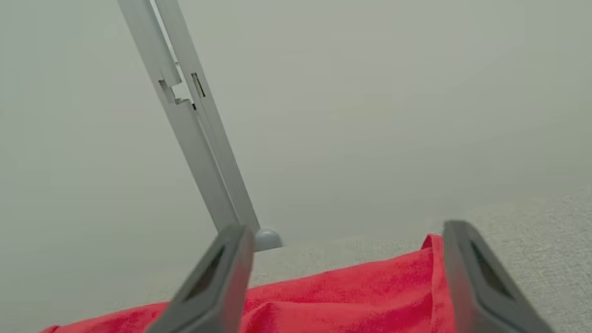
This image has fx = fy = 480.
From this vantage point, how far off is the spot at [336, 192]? 72.6 centimetres.
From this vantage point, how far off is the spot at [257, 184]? 74.1 centimetres.
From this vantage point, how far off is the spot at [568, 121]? 63.6 centimetres.
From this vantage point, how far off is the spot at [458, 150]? 67.3 centimetres.
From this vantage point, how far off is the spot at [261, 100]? 69.0 centimetres.
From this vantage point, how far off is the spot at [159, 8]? 66.5 centimetres.
